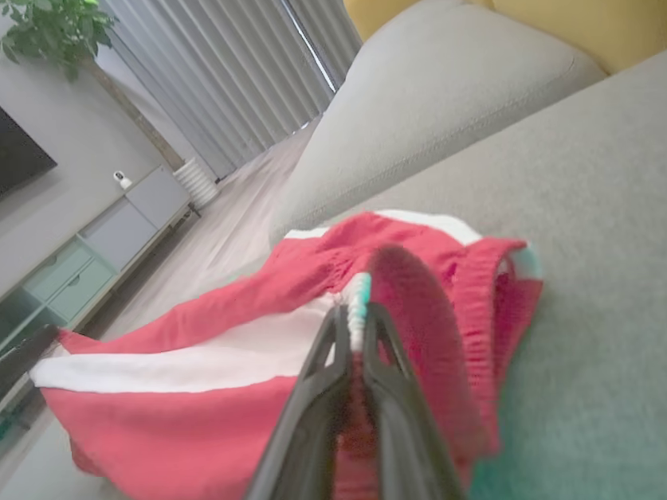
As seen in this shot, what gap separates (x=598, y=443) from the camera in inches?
4.52

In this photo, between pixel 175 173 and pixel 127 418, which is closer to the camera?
pixel 127 418

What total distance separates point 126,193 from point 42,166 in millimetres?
508

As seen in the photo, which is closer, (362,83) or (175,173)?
(362,83)

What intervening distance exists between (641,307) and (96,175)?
3.462 m

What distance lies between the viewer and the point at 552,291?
0.167 meters

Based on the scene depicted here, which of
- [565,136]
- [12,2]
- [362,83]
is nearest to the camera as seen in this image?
[565,136]

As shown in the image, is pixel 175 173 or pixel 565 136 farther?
pixel 175 173

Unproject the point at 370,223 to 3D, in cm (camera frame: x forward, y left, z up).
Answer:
(25.0, -2.3, 1.6)

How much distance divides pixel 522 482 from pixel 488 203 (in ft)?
0.559

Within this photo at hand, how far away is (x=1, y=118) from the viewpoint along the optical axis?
99.14 inches

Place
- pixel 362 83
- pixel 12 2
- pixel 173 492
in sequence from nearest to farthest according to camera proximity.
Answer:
pixel 173 492 → pixel 362 83 → pixel 12 2

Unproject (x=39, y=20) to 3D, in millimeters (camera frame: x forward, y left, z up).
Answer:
(2786, 1973, 1543)

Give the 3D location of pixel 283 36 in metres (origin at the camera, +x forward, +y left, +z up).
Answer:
(3.454, 0.413, 1.777)

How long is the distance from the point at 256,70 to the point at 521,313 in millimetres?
3905

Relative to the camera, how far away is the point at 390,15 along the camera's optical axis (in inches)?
97.06

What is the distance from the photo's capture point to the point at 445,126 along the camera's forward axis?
21.36 inches

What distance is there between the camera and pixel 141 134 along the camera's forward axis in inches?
140.91

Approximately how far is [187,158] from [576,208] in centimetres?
411.3

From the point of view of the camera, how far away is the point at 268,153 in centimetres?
376.7

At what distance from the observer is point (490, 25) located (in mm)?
815

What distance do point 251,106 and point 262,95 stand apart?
15.0cm

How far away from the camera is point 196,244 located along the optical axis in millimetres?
2596
